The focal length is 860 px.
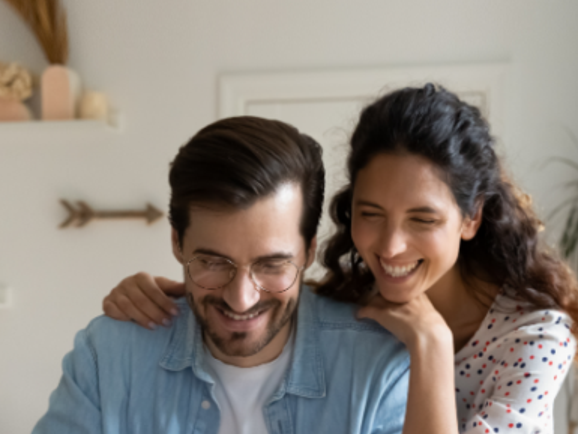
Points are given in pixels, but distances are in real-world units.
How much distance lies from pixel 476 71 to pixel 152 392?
1.88 meters

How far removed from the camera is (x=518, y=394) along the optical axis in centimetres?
139

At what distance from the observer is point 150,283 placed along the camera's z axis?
1.50 meters

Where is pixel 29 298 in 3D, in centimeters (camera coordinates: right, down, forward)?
(-96, 30, 326)

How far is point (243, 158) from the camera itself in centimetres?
133

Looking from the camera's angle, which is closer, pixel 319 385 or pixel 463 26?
pixel 319 385

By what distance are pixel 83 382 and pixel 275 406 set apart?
0.31m

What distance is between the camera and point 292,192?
1.35m

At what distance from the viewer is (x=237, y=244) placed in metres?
1.31

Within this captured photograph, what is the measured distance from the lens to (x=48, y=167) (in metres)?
3.24

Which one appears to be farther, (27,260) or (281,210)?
(27,260)

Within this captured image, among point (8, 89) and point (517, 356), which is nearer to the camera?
point (517, 356)

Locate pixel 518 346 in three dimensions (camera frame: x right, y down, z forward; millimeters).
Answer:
(389, 219, 1432)

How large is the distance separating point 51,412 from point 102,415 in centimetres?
8

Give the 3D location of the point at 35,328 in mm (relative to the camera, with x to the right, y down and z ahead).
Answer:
(-943, 416, 3251)

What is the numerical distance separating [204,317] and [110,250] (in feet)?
6.16

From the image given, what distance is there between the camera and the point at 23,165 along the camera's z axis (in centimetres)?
327

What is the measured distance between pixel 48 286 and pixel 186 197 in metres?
2.05

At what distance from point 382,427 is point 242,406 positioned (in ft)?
0.75

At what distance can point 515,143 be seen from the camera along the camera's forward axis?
284 centimetres

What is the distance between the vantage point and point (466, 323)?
1.61 metres
